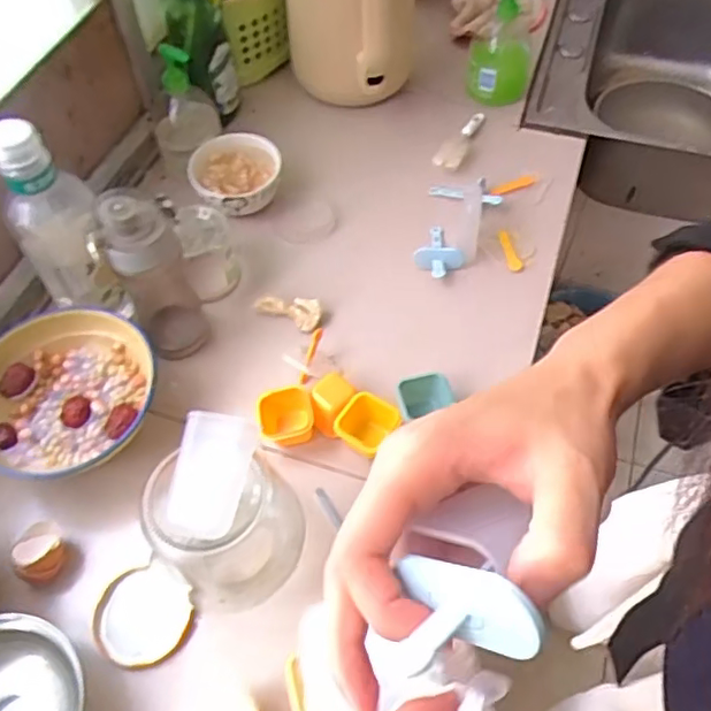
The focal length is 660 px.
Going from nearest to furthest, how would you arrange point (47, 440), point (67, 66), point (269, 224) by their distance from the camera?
point (47, 440), point (67, 66), point (269, 224)

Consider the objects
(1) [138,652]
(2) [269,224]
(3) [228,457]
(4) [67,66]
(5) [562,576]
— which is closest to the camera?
(5) [562,576]

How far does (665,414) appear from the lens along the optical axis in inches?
13.63

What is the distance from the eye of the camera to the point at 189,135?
0.844m

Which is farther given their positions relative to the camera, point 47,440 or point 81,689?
point 47,440

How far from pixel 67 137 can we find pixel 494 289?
0.511 m

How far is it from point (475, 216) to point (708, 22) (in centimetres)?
69.7

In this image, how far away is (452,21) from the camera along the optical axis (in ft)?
3.297

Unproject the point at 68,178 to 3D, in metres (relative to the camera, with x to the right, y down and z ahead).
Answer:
(-0.272, -0.167, 0.626)

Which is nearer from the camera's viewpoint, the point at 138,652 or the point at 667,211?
the point at 138,652

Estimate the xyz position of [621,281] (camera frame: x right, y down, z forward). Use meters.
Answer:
(0.506, -0.141, 1.258)

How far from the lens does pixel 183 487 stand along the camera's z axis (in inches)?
19.04

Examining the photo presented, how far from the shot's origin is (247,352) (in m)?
0.756

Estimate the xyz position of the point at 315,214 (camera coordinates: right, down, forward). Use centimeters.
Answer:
(-4.9, -17.5, 82.1)

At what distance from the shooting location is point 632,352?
27.5 cm

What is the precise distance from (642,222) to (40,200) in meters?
0.926

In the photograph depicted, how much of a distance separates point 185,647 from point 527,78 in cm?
84.0

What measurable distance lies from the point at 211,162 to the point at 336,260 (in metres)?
0.214

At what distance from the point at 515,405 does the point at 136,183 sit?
2.458ft

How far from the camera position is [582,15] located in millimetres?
1033

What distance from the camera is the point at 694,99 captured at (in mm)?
1089

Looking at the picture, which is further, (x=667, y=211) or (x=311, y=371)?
(x=667, y=211)

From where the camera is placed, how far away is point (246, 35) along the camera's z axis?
3.067ft
